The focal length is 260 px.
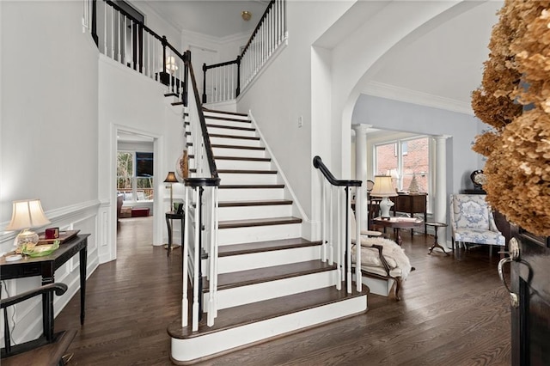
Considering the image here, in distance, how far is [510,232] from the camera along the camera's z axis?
1.03m

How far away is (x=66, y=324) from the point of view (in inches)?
89.1

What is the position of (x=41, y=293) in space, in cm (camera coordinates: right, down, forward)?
(-126, 60, 143)

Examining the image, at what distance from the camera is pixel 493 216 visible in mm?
4176

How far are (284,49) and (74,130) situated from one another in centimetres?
271

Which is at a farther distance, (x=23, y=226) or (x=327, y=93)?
(x=327, y=93)

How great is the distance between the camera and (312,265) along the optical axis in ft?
8.59

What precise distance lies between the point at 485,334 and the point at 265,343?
178 cm

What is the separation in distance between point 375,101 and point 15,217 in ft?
14.8

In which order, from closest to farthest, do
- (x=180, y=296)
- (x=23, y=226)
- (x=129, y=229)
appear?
(x=23, y=226) < (x=180, y=296) < (x=129, y=229)

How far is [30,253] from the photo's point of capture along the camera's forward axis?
5.80 feet

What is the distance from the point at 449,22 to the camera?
2.60 m

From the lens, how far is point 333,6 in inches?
96.9

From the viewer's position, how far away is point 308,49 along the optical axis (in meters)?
2.93

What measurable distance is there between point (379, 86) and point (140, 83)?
3.97 meters

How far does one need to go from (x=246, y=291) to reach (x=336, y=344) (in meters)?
0.80

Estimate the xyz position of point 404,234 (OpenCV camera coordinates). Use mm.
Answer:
(3070, 1214, 6258)

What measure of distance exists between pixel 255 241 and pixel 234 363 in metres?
1.21

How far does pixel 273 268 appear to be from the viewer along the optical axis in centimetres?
253

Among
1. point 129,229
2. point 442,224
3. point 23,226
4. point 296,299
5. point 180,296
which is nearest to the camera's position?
point 23,226

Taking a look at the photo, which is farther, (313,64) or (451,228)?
(451,228)

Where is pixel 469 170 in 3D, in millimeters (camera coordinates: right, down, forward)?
(3905, -250, 5289)

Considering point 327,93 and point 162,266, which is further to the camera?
point 162,266
